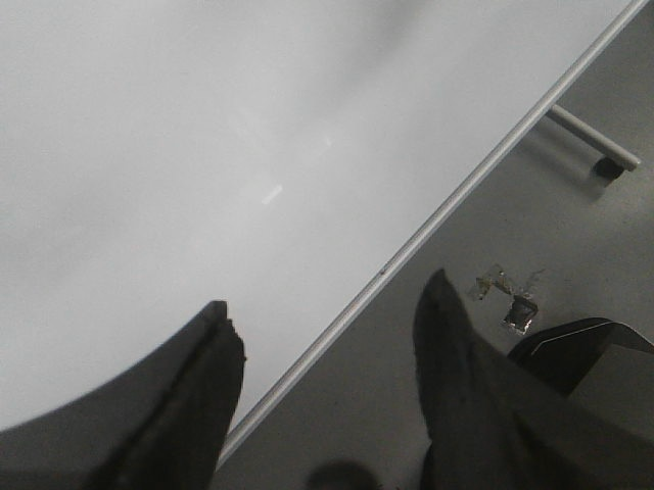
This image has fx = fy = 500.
Depth to point (625, 137), please. Give it in mm. Answer: 1200 mm.
When you look at this photo, can you tell me which of the two, point (80, 185) or point (616, 450), is positioned farther away from the camera that took it? Answer: Point (80, 185).
How much more distant from the viewpoint is point (561, 370) than point (463, 350), in mm? Answer: 815 mm.
So how far away from us is point (343, 372) in this picture, in mm? Answer: 1096 mm.
What's the z-distance of point (635, 141) from the camera, in mm? Answer: 1196 mm.
Could you work out the distance between point (343, 372) and point (625, 137), in mm? Answer: 862 mm.
